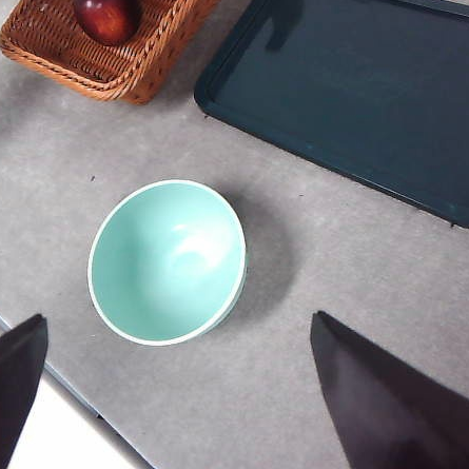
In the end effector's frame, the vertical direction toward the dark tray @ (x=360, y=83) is up.
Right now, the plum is 39.9 centimeters from the gripper tips.
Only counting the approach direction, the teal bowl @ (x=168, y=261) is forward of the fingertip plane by 24.1 centimeters.
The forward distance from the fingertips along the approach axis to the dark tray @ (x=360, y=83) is 28.8 centimeters.
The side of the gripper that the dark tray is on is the right.
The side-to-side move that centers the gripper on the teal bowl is 0.9 centimeters to the left.
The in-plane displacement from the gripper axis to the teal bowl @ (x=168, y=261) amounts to 0.9 centimeters to the left and 10.3 centimeters down.
